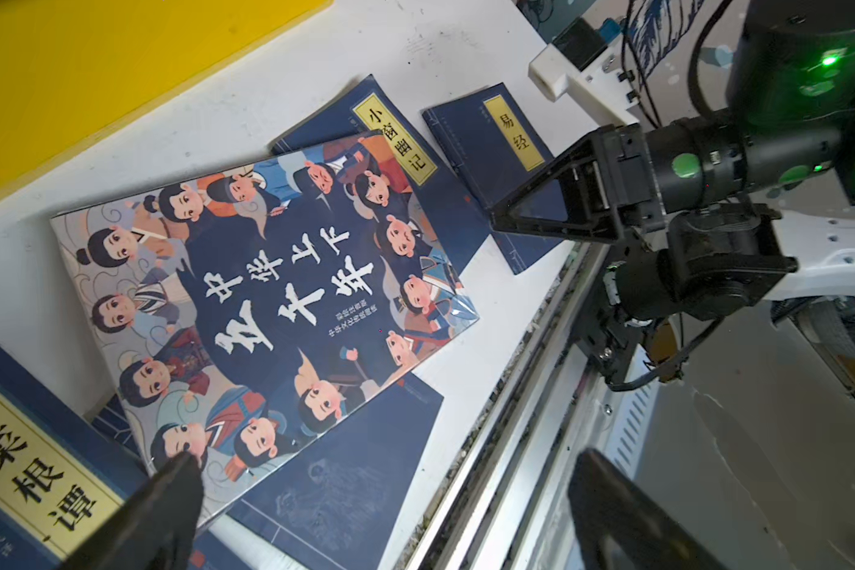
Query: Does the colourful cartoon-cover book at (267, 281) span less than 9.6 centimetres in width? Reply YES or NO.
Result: NO
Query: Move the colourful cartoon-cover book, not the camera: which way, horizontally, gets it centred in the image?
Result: right
